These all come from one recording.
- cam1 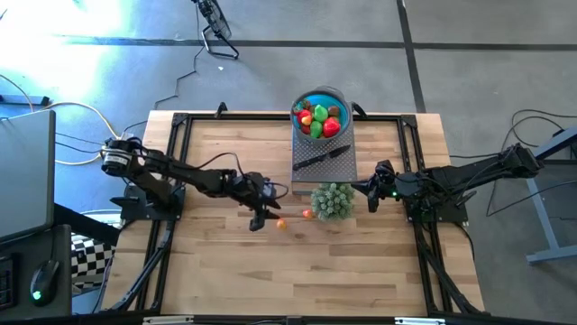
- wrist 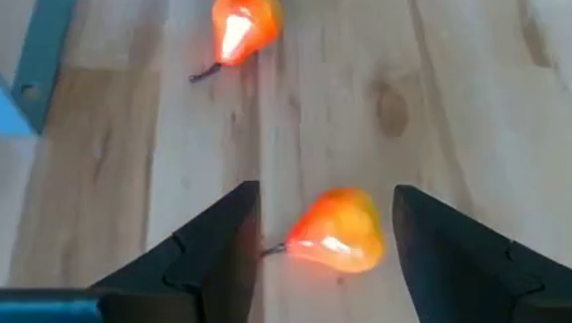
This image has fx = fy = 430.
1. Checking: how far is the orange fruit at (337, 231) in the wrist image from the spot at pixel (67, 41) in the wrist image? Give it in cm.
14.0
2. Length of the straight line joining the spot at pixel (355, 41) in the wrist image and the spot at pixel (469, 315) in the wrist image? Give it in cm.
17.3
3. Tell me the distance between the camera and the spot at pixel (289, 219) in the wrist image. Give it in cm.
17.8
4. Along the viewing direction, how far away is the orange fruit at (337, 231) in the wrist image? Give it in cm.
15.5
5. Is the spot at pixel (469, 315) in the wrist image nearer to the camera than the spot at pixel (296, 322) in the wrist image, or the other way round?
spot at pixel (469, 315) in the wrist image
